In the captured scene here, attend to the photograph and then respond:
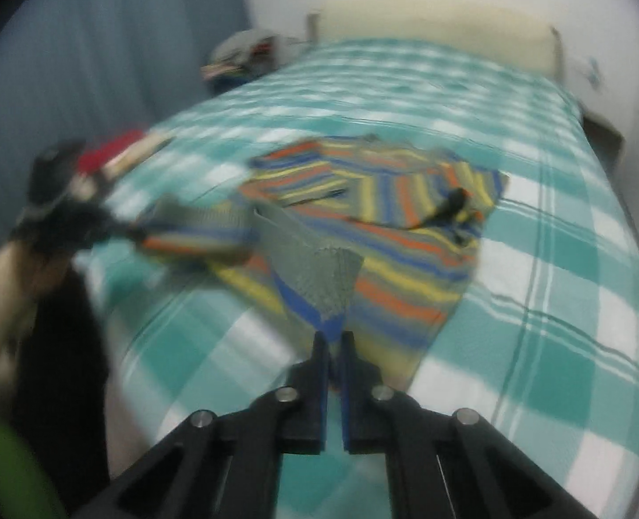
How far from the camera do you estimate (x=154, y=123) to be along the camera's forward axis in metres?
1.648

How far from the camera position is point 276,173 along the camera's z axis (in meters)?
0.452

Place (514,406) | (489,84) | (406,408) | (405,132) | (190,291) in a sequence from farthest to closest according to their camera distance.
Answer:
(489,84) > (405,132) > (190,291) > (514,406) > (406,408)

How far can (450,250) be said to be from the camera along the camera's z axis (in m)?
0.281

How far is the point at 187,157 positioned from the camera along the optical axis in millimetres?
633

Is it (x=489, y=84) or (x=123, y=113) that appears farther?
(x=123, y=113)

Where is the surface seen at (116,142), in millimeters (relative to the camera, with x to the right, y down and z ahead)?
(-783, -457, 771)

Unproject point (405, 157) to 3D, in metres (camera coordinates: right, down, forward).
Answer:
(0.145, -0.175, 0.428)

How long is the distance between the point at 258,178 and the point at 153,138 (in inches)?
26.41

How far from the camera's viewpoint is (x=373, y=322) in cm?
23.7

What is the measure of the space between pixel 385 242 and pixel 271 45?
2506 millimetres

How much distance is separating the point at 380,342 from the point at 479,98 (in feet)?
3.266

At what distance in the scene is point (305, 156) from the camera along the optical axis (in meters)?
0.483

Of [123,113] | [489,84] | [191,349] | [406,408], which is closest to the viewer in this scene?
[406,408]

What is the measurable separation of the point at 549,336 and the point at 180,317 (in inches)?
15.55

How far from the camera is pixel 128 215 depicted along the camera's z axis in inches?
19.03

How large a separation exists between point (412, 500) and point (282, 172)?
46.8cm

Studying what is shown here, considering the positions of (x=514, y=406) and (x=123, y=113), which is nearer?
(x=514, y=406)

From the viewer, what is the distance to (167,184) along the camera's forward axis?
53.8cm

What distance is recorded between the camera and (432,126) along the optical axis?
0.520 metres

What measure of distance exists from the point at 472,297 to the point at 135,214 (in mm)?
605

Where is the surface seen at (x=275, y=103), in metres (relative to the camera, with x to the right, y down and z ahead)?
(-0.163, -0.565, 0.872)

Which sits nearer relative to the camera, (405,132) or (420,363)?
(420,363)
